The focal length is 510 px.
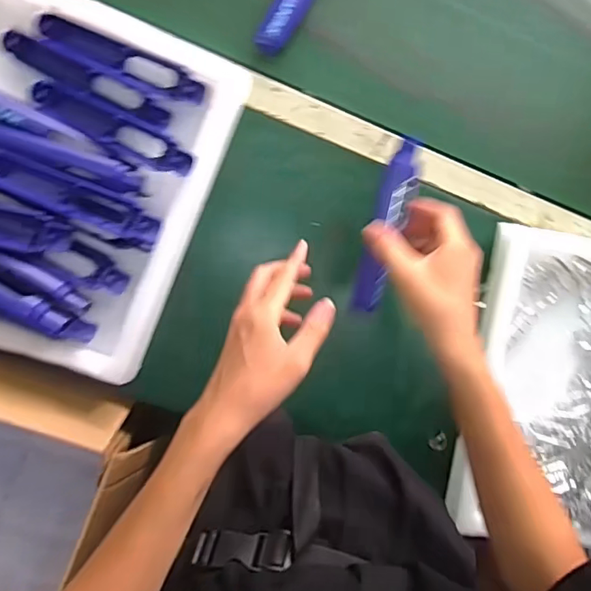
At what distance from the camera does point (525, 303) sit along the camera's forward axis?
1.883 ft

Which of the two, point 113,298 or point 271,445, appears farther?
point 113,298

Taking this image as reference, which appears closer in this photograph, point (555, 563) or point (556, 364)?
point (555, 563)

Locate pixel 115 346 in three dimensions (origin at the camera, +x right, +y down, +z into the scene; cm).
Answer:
(-17.8, 4.7, 58.1)

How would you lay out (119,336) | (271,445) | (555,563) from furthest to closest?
(119,336)
(271,445)
(555,563)

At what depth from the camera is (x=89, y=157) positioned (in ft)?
1.82

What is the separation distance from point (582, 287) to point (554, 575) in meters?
0.32

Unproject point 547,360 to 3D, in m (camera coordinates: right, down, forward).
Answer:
(0.303, 0.077, 0.584)

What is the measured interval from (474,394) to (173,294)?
356 millimetres

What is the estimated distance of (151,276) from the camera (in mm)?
574

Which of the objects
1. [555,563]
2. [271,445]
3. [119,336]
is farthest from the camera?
[119,336]

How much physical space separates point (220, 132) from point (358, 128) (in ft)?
0.52

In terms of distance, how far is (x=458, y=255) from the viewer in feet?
1.41

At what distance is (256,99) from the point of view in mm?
582

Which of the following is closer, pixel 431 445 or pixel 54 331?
pixel 54 331

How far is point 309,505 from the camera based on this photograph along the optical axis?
46.2cm

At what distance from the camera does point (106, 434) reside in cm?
60.0

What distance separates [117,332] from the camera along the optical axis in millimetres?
580

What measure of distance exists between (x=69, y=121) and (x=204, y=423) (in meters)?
0.35

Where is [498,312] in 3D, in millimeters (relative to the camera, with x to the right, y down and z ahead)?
(235, 19, 563)

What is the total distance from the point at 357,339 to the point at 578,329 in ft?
0.88

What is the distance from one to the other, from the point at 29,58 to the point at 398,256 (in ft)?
1.42

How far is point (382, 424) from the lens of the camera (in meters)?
0.61
